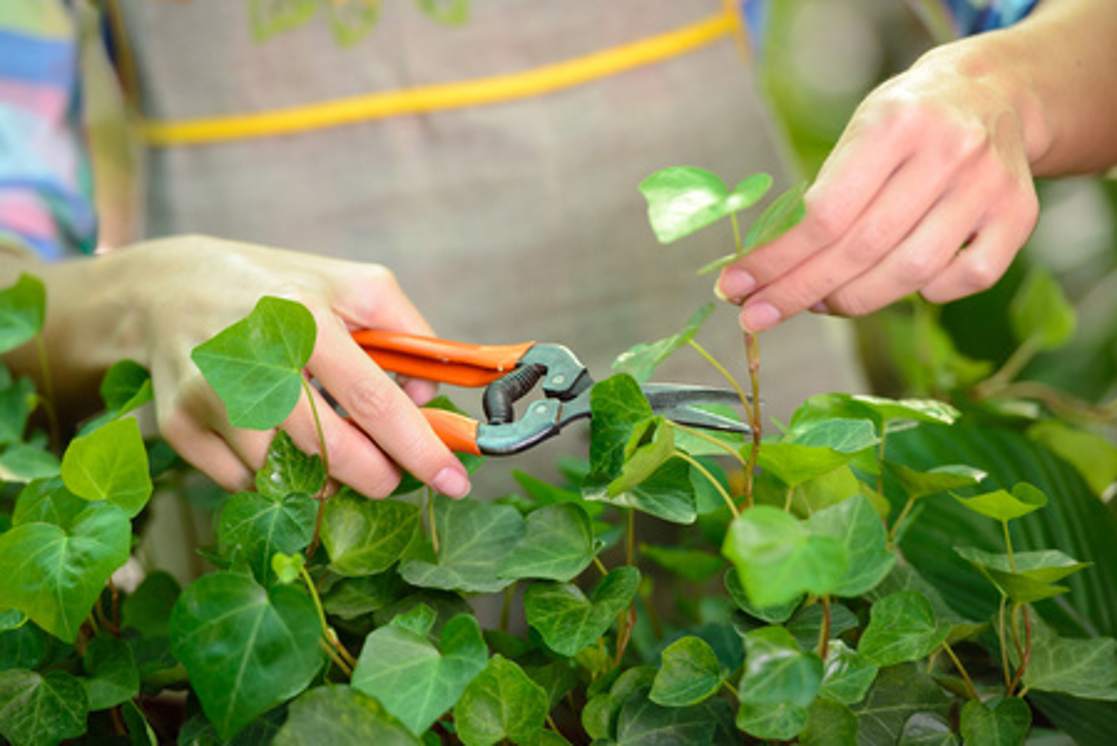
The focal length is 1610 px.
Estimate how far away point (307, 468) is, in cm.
57.9
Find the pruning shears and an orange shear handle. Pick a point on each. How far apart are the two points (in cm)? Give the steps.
Pruning shears: pixel (518, 384), depth ≈ 65.7 cm
Orange shear handle: pixel (439, 356), depth ≈ 67.2 cm
Gap in the image plane ≈ 3.6 cm
Depth gap = 67.2 - 65.7 = 1.5 cm
Straight-line distance = √(gap in the image plane² + depth gap²) = √(3.6² + 1.5²) = 3.9 cm
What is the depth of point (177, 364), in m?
0.662
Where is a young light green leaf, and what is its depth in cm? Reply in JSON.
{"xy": [259, 361], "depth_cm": 55.2}
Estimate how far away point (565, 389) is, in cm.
65.0
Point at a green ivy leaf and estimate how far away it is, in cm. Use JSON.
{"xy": [245, 645], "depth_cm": 49.8}
